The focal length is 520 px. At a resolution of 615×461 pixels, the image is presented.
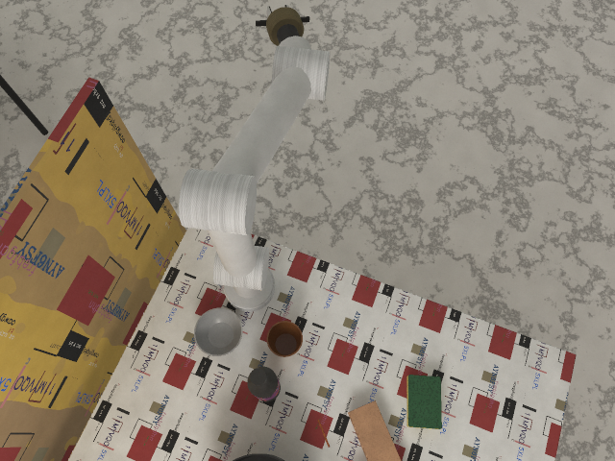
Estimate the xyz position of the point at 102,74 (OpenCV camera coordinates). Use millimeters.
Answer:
(-956, -728, 2428)

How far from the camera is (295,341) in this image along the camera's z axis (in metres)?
1.201

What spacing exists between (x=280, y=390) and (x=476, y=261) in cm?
121.0

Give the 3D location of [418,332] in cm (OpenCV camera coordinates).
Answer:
(25.9, 23.8, 121.3)

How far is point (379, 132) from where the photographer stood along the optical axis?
2.314 meters

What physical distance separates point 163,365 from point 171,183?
1.177 meters

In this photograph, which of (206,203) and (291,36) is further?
(291,36)

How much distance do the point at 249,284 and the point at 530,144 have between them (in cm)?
172.2

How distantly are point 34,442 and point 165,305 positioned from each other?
1.284ft

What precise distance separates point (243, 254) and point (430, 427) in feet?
1.833

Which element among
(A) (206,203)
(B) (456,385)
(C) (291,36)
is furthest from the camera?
(B) (456,385)

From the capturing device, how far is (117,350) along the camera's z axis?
4.504ft

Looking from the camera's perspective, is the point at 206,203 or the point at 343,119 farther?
the point at 343,119

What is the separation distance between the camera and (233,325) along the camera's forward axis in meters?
1.209

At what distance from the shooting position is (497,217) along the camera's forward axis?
2.163m

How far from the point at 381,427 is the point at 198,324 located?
1.516 feet

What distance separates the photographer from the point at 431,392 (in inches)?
44.80

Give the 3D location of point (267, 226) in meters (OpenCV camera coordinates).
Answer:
(-0.164, -0.018, 2.147)

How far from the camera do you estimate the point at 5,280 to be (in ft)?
2.774

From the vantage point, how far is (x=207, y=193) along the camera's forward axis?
2.506ft

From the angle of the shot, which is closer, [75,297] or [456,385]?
[75,297]

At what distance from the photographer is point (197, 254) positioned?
1.284m

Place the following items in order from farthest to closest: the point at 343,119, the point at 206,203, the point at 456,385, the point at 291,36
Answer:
the point at 343,119 > the point at 456,385 > the point at 291,36 > the point at 206,203
